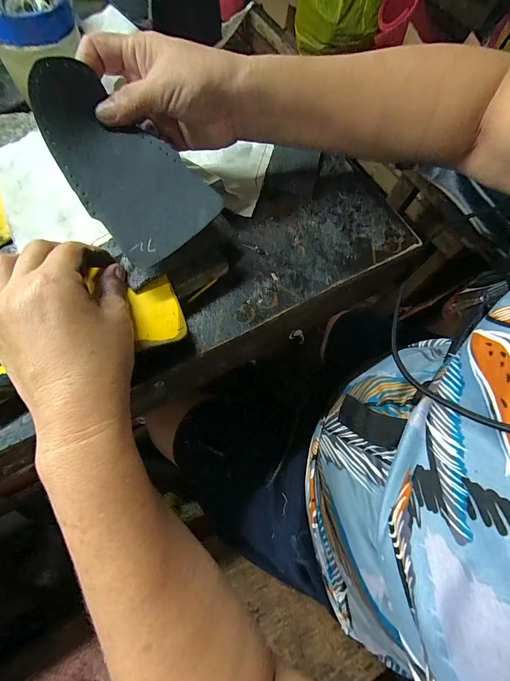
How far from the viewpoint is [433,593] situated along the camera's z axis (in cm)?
15.1

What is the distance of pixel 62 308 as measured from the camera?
0.163m

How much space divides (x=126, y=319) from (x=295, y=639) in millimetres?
453

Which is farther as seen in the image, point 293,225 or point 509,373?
point 293,225

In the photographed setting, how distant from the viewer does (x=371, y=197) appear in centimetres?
32.1

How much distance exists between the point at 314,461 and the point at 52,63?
0.395 m

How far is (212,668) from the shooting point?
0.516ft

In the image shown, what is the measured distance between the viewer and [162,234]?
0.732 ft

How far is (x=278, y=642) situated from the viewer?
378mm

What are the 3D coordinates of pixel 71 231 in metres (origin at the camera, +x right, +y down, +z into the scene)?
(-0.152, -0.090, 0.250)

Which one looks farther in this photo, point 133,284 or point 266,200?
point 266,200

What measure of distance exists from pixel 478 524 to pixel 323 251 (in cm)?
22.8

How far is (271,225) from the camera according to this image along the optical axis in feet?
0.974

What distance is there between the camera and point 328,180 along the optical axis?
322mm

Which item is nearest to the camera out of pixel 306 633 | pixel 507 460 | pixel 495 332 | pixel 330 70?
pixel 507 460

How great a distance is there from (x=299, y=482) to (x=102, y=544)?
0.251 metres

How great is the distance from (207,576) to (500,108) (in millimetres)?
384

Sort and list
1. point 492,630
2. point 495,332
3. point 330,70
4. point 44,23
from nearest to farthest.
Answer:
point 492,630 → point 495,332 → point 330,70 → point 44,23

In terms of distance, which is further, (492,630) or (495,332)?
(495,332)

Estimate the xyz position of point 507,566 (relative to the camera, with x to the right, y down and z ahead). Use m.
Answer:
(0.116, 0.104, 0.139)

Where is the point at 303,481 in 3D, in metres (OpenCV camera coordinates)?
(0.058, 0.167, 0.357)

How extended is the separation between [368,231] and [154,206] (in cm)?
20.4

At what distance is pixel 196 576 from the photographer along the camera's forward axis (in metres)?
0.175
